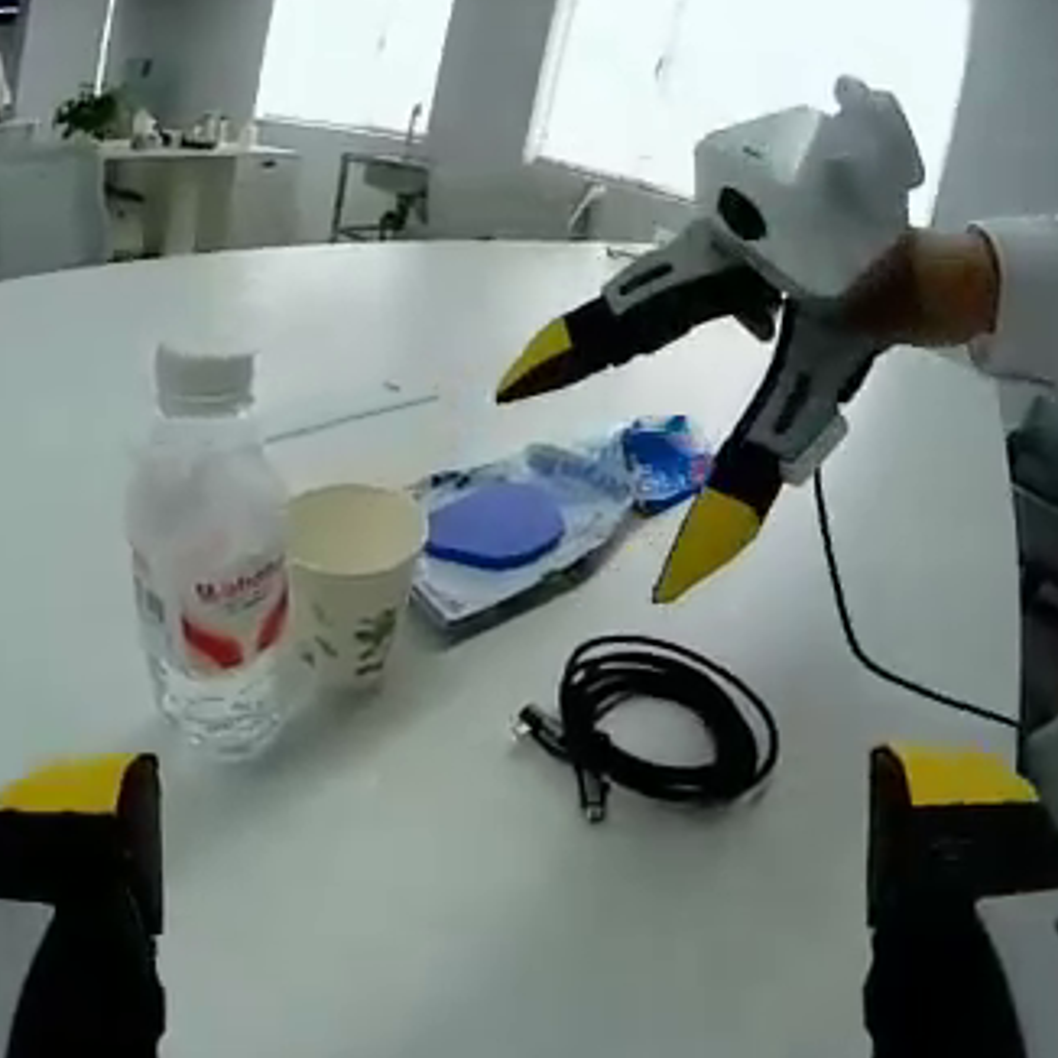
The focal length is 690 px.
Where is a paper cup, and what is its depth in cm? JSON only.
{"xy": [348, 585], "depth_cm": 26.6}
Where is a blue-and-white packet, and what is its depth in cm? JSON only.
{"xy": [582, 491], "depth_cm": 50.0}
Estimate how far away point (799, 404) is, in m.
0.243
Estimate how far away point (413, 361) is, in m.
0.718
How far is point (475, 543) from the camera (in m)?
0.421
